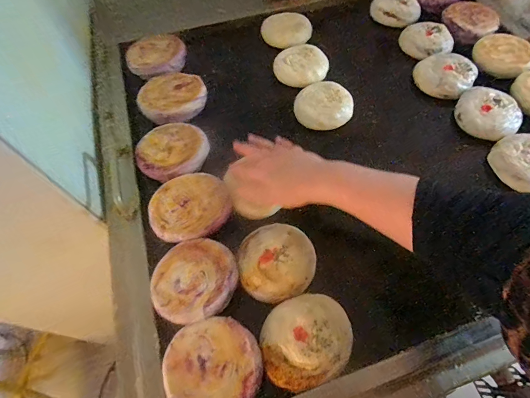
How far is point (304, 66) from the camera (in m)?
0.600
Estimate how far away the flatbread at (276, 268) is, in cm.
42.0
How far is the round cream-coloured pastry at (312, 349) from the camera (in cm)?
37.5
